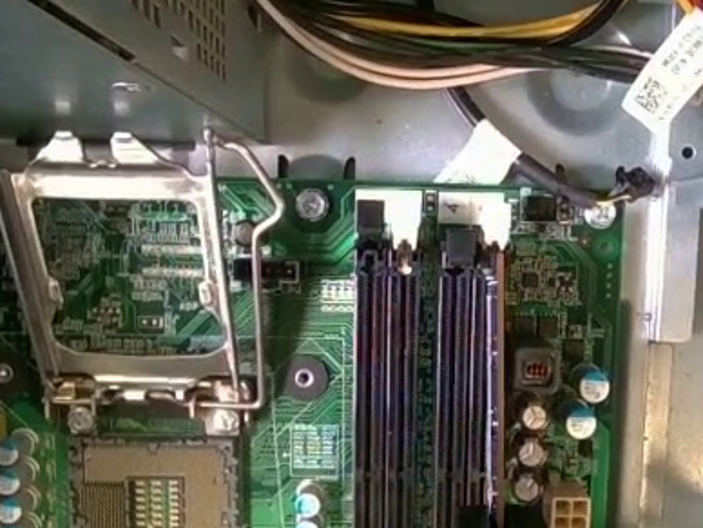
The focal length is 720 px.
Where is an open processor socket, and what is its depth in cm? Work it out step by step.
Location: (151, 507)
Edges: (75, 517), (238, 517)
Size in the image = 238 - 75 = 163 px
True size ≈ 4.1 cm
Depth = focal length · true size / size in the image = 720 · 4.1 / 163 = 18.1 cm
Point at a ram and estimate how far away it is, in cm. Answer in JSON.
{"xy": [493, 394], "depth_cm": 17.5}
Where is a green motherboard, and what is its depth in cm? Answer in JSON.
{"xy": [312, 414], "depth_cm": 18.3}
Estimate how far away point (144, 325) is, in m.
0.177
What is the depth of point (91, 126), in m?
0.143
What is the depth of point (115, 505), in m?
0.182
